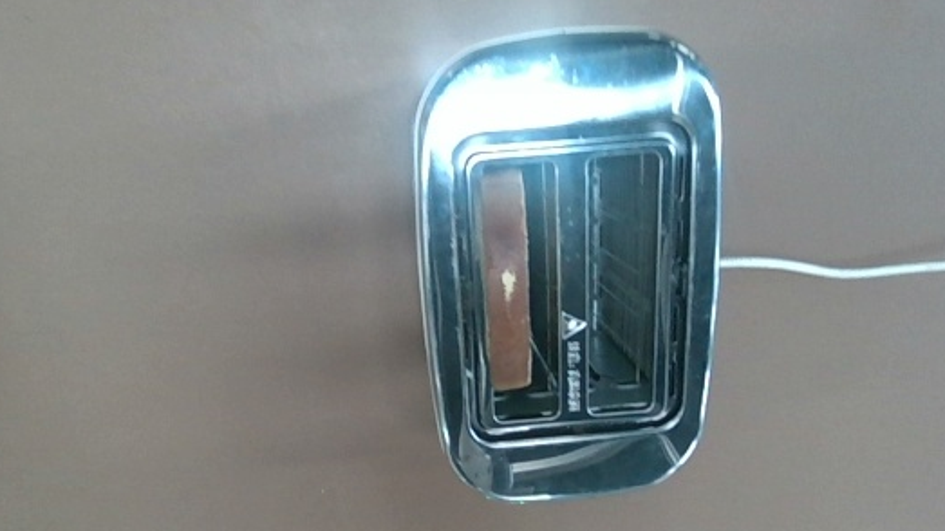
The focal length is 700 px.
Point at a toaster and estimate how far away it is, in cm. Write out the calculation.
Location: (570, 260)
Edges: (505, 41), (713, 354)
Size in pixels = √((713 - 505)² + (354 - 41)²) = 376 px
Real size ≈ 19.6 cm
Distance from the camera = focal length × real size / size in pixels = 700 × 19.6 / 376 = 36.5 cm
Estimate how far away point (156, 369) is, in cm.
56.7
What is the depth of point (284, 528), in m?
0.614
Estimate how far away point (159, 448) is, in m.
0.589
